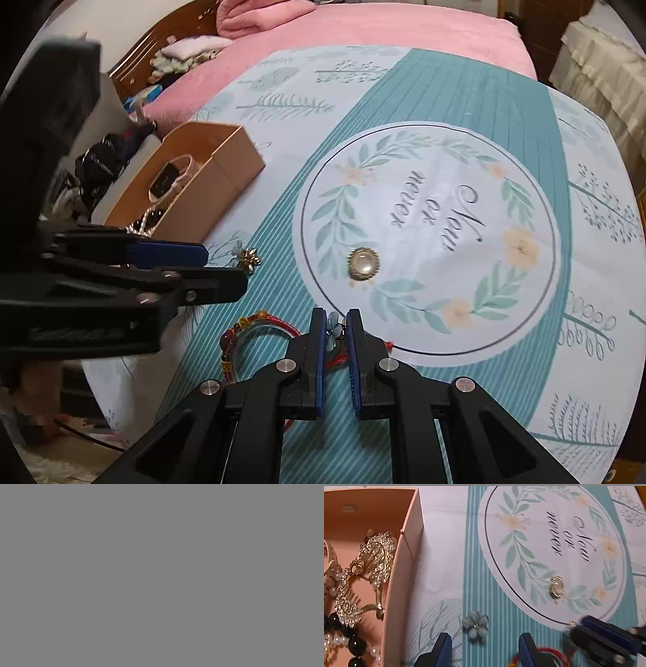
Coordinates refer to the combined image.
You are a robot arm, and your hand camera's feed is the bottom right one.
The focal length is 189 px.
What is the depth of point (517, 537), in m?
0.17
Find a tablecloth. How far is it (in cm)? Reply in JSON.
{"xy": [508, 494], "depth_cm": 18.5}
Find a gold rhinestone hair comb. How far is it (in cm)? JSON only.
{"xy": [374, 559], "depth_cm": 11.1}
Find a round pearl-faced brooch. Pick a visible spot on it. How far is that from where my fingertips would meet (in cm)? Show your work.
Where the fingertips would meet: at (485, 635), depth: about 13.1 cm
Round pearl-faced brooch: at (557, 587), depth: about 16.9 cm
Forward = object depth - fingertip depth = 16.9 - 13.1 = 3.8 cm
Right of the fingertips: about 6.7 cm
Down from the fingertips: about -3.4 cm
Straight-line distance = sqrt(forward^2 + right^2 + down^2) = sqrt(3.8^2 + 6.7^2 + (-3.4)^2) = 8.4 cm
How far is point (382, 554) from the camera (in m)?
0.11
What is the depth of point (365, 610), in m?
0.10
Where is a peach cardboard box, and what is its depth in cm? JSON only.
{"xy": [405, 553], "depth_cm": 11.5}
